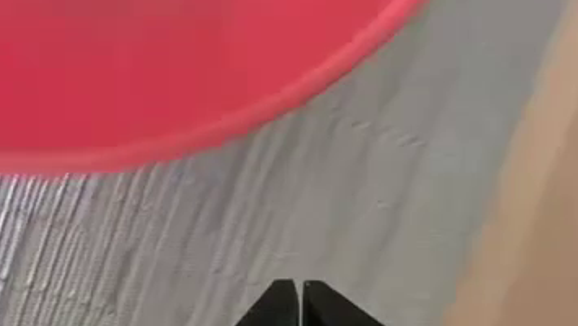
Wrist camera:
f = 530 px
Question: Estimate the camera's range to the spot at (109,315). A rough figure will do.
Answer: 14 cm

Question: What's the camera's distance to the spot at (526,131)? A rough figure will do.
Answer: 17 cm

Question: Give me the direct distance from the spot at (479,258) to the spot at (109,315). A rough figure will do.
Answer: 11 cm

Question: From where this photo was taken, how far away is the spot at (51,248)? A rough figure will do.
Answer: 14 cm

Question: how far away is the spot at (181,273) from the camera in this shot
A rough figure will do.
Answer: 14 cm

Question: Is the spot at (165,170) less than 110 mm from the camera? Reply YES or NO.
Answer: NO

